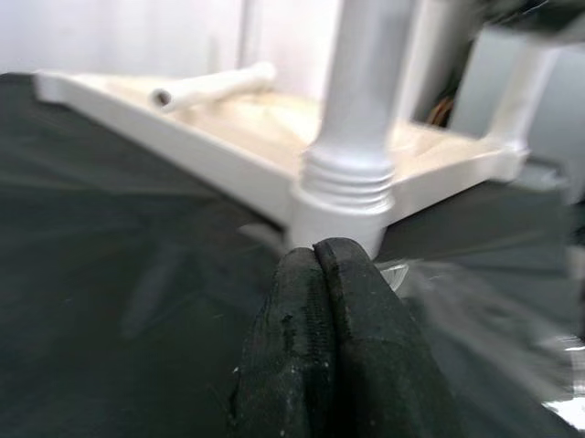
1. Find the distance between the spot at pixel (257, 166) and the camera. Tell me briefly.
The spot at pixel (257, 166) sits 0.235 m from the camera.
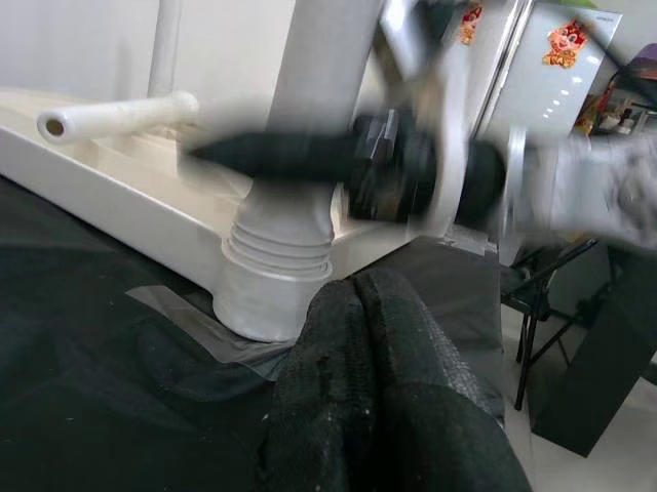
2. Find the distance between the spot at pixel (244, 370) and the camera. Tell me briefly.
The spot at pixel (244, 370) sits 0.206 m from the camera.
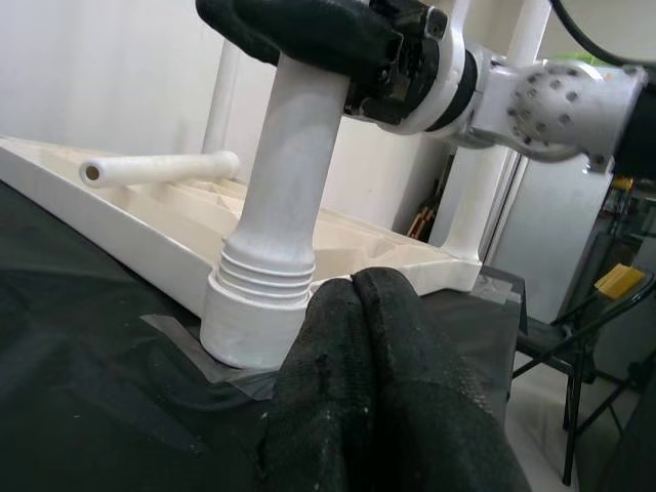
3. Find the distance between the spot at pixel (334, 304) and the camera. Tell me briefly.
The spot at pixel (334, 304) sits 0.077 m from the camera.
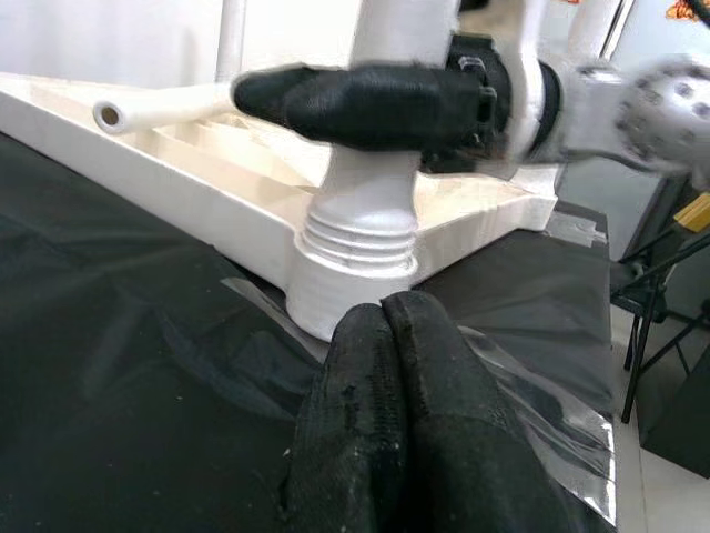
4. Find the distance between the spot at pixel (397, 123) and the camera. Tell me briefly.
The spot at pixel (397, 123) sits 0.152 m from the camera.
